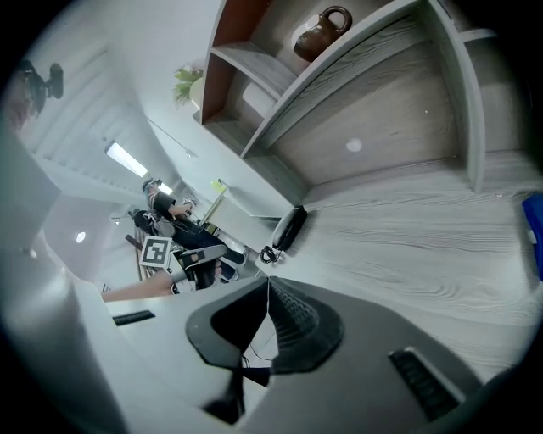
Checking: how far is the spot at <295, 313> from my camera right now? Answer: 7.1 centimeters
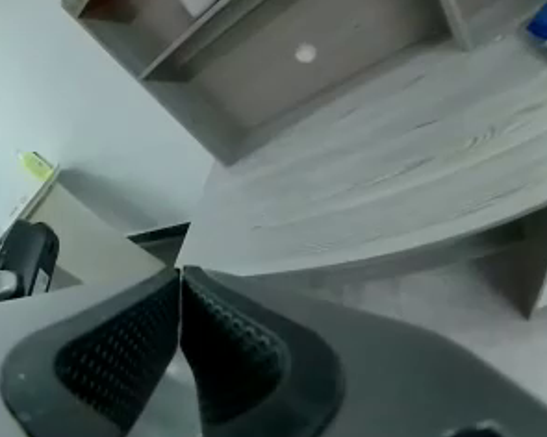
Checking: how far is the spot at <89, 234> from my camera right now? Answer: 106.1 centimeters
